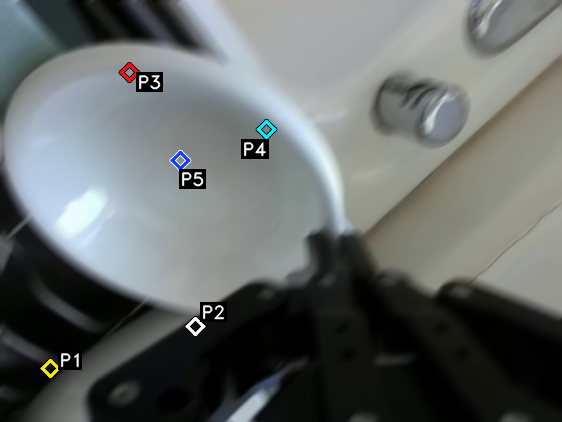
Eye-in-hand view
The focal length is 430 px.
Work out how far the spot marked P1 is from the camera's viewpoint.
24.6 centimetres
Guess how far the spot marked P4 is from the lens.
14.0 centimetres
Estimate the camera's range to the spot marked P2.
10.4 centimetres
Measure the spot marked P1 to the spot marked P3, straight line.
20.4 centimetres
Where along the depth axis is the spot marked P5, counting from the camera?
17.2 centimetres
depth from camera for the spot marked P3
12.2 centimetres
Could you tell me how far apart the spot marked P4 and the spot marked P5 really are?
4.8 centimetres
